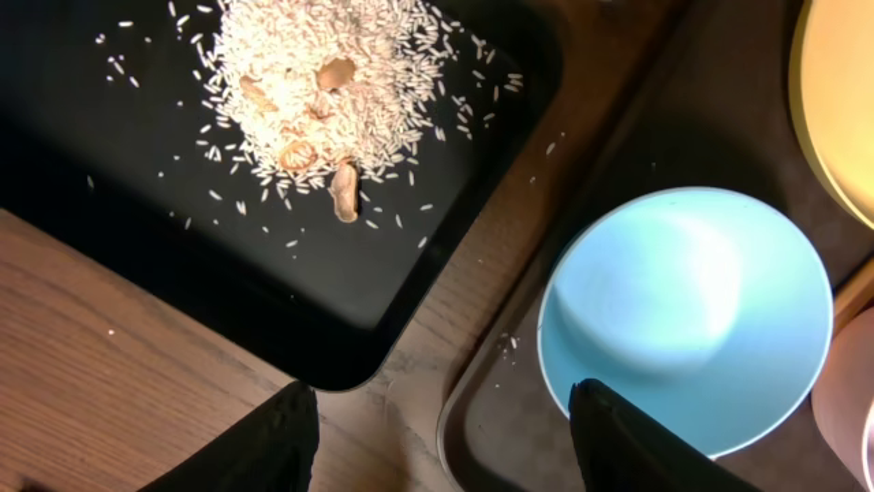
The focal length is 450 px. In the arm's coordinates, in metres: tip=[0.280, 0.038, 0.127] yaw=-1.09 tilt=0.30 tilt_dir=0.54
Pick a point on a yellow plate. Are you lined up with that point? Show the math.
Yellow plate: pixel (833, 43)
Where the gripper would land: (443, 273)
Offset right in the image ~ 0.173 m
Offset up in the image ~ 0.111 m
Image right, in the arm's axes = (cos(yaw), sin(yaw)) = (cos(-1.09), sin(-1.09)) = (0.462, -0.887)
Image up, in the arm's axes = (-sin(yaw), cos(yaw)) = (0.887, 0.462)
Move = offset right * image right + offset up * image up = 0.173 * (0.462, -0.887) + 0.111 * (0.887, 0.462) = (0.178, -0.102) m
New position = tip + move = (0.280, 0.038) + (0.178, -0.102) = (0.458, -0.064) m
Length of the move = sqrt(0.178**2 + (-0.102)**2) = 0.205 m
Lined up (within 0.02 m)? 0.205 >= 0.02, so no
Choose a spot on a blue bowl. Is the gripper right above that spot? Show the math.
Blue bowl: pixel (687, 306)
Where the gripper would land: (443, 273)
Offset right in the image ~ 0.124 m
Offset up in the image ~ -0.015 m
Image right, in the arm's axes = (cos(yaw), sin(yaw)) = (cos(-1.09), sin(-1.09)) = (0.462, -0.887)
Image up, in the arm's axes = (-sin(yaw), cos(yaw)) = (0.887, 0.462)
Move = offset right * image right + offset up * image up = 0.124 * (0.462, -0.887) + (-0.015) * (0.887, 0.462) = (0.044, -0.117) m
New position = tip + move = (0.280, 0.038) + (0.044, -0.117) = (0.324, -0.079) m
Length of the move = sqrt(0.044**2 + (-0.117)**2) = 0.125 m
Lined up (within 0.02 m)? 0.125 >= 0.02, so no
